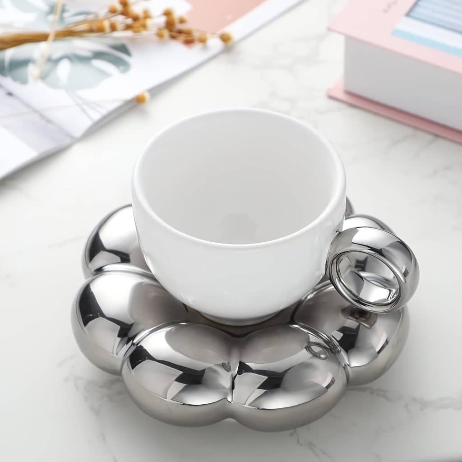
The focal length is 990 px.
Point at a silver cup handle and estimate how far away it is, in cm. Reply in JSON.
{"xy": [372, 269], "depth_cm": 40.3}
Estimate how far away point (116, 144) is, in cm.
54.9
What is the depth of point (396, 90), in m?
0.54
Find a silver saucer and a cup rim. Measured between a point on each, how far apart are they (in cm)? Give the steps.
Silver saucer: at (224, 354), depth ≈ 39.4 cm
Cup rim: at (294, 234), depth ≈ 36.5 cm
Offset across the image ≈ 5.4 cm
Depth offset = 39.4 - 36.5 = 2.9 cm
Distance = √(offset across the image² + depth offset²) = √(5.4² + 2.9²) = 6.1 cm
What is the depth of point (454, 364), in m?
0.43
